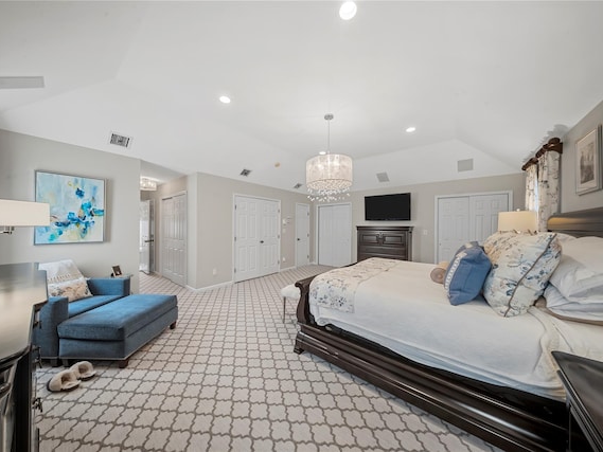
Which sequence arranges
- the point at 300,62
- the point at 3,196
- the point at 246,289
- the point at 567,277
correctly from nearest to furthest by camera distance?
the point at 567,277
the point at 300,62
the point at 3,196
the point at 246,289

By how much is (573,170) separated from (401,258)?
317cm

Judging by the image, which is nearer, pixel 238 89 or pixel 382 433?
pixel 382 433

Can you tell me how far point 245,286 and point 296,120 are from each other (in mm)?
3279

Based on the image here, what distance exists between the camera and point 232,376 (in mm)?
1850

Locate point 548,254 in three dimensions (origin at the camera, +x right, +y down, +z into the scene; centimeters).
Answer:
(141, 16, 131)

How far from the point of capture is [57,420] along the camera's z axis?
1392mm

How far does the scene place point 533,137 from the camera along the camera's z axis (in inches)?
108

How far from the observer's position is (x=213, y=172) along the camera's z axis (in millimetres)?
4248

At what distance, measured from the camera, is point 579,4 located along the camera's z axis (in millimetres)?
1289

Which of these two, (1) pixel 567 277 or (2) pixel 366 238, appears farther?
(2) pixel 366 238

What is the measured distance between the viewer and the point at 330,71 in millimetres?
2073

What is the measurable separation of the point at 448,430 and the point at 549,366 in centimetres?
70

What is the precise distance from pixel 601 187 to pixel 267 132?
3.58 meters

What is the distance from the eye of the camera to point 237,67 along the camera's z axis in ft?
6.71

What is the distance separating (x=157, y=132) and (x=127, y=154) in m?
0.62

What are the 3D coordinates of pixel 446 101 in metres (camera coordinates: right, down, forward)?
(1.64, -1.42, 2.57)

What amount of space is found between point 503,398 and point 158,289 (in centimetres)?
485

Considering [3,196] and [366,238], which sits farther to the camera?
[366,238]

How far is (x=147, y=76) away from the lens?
7.32 feet

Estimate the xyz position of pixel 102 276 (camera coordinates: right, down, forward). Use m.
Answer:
(-2.85, 0.72, 3.12)

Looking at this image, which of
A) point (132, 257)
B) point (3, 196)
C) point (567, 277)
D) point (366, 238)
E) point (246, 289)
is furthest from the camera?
point (366, 238)

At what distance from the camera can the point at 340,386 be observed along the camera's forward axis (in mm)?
1760
